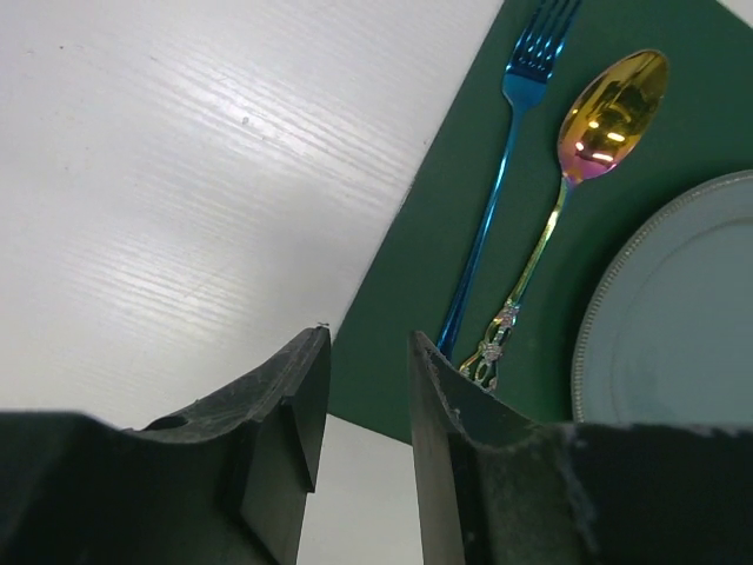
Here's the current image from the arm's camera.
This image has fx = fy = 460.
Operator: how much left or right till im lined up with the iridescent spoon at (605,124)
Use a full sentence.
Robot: Compared with the fingertips, the iridescent spoon at (605,124) sits off to the side by 115 mm to the right.
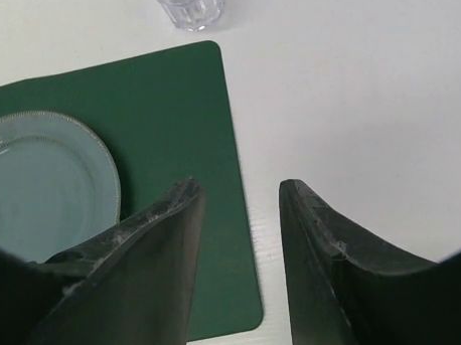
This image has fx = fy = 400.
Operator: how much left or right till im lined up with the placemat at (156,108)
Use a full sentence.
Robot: Compared with the fingertips, the placemat at (156,108) sits off to the side by 95 mm to the left.
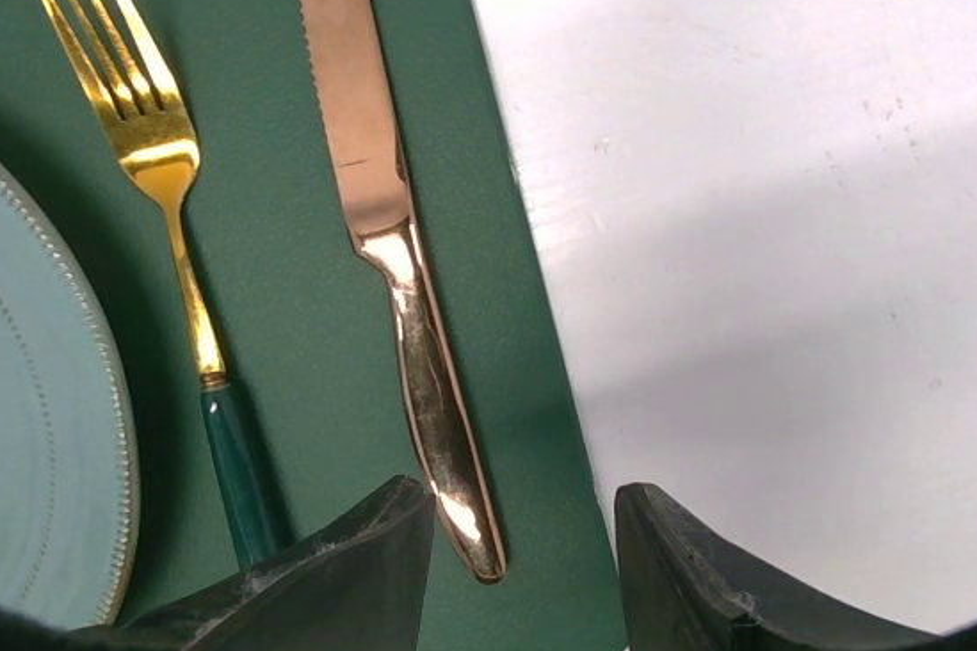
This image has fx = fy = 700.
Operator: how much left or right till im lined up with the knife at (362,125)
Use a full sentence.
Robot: Compared with the fingertips, the knife at (362,125) sits off to the side by 44 mm to the left.
